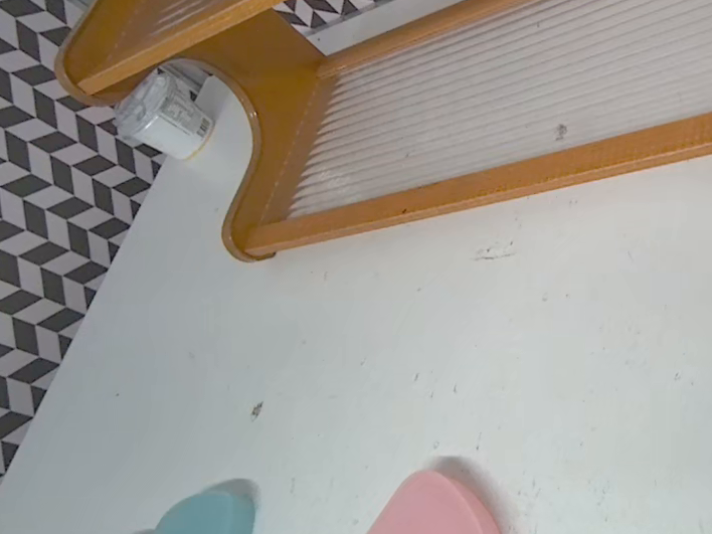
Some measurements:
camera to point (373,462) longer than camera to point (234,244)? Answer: no
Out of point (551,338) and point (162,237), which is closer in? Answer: point (551,338)
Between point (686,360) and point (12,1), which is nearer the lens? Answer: point (686,360)
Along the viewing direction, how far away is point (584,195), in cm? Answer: around 35.6 centimeters
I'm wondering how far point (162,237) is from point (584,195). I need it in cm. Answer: around 43.9 centimeters
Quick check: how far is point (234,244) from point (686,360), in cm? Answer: around 36.0 centimeters
